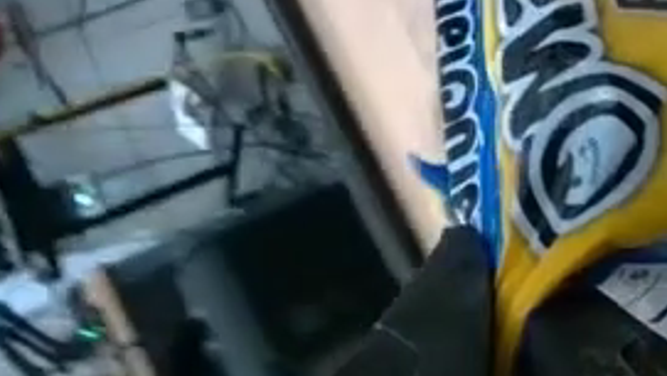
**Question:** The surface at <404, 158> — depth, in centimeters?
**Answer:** Depth: 55.9 centimeters.

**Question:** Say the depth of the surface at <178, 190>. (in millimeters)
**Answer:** The camera is 3358 millimeters from the surface at <178, 190>.

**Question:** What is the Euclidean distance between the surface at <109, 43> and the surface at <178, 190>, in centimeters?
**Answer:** Around 159.3 centimeters, point to point.

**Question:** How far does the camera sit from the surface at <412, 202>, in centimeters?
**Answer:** The surface at <412, 202> sits about 57.5 centimeters away.

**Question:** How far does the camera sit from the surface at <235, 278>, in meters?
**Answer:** Somewhere near 2.528 meters.

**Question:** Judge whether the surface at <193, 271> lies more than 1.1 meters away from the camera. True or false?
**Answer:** true

